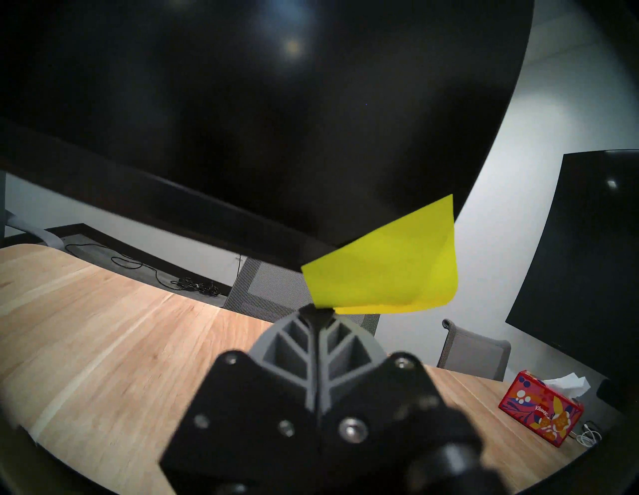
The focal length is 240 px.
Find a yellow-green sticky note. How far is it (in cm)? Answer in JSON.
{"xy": [400, 269], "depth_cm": 10.6}
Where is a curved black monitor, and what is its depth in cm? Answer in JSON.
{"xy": [276, 129], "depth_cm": 6.7}
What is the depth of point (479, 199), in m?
1.744
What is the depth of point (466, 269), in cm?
162.2
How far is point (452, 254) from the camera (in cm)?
11.5
